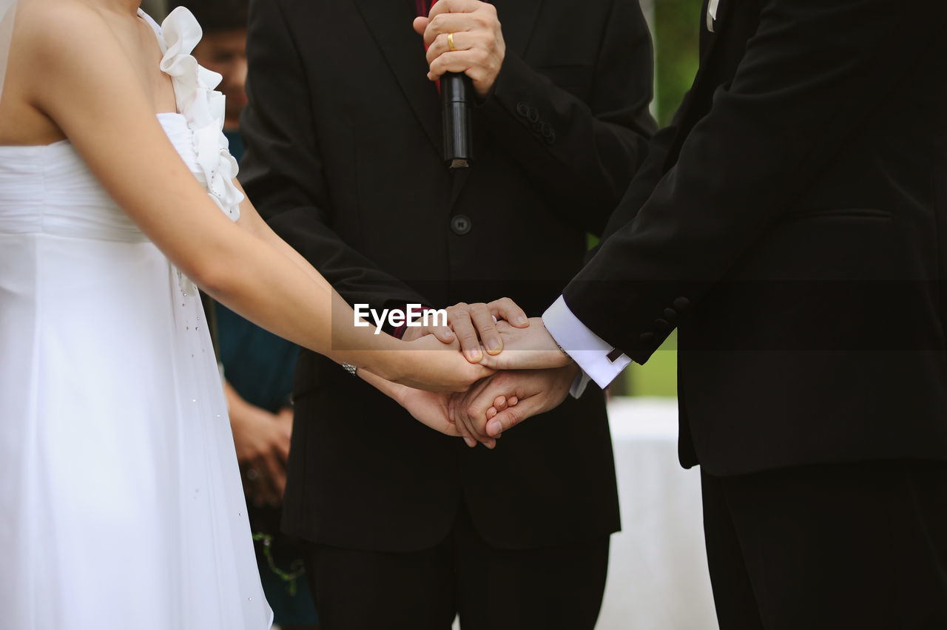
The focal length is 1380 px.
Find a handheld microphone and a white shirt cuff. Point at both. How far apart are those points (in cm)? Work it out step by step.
Handheld microphone: at (456, 119), depth ~ 154.2 cm
White shirt cuff: at (582, 346), depth ~ 153.0 cm
Offset in the image plane ~ 29.0 cm
Depth offset = 154.2 - 153.0 = 1.2 cm
Straight-line distance = sqrt(offset in the image plane**2 + depth offset**2) = sqrt(29.0**2 + 1.2**2) = 29.0 cm
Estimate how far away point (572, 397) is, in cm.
165.3
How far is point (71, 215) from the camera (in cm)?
132.6
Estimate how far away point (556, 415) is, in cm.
165.4
